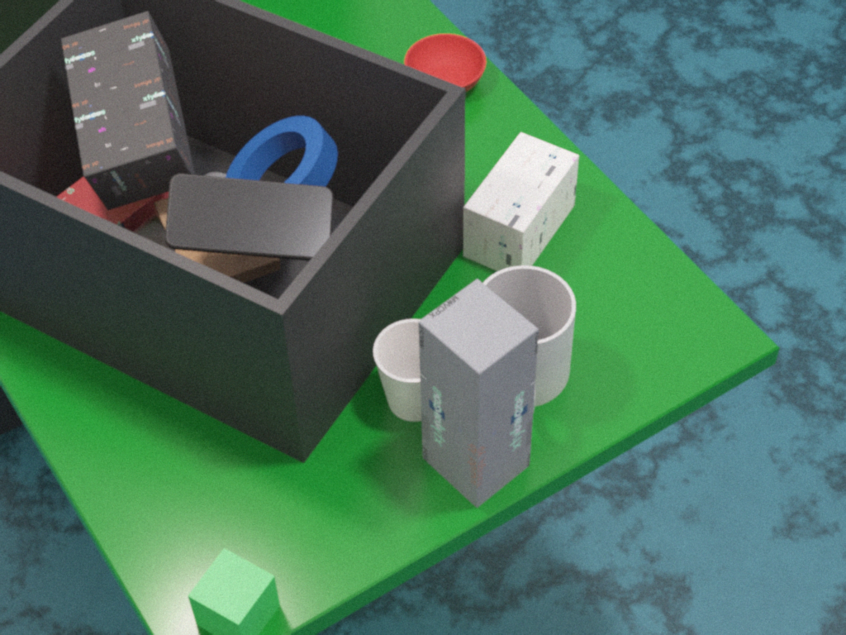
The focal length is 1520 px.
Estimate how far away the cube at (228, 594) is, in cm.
130.8
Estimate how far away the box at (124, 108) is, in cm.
147.7
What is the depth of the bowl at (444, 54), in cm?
173.1
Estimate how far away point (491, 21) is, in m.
2.72
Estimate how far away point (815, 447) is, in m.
2.15
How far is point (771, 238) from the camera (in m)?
2.40
